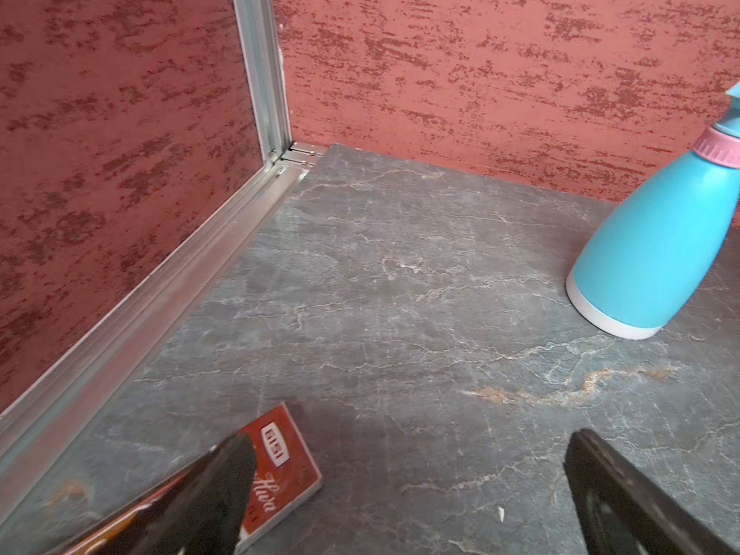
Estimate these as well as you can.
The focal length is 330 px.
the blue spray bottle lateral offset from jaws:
right by 17.0 centimetres
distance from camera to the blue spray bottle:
23.7 centimetres
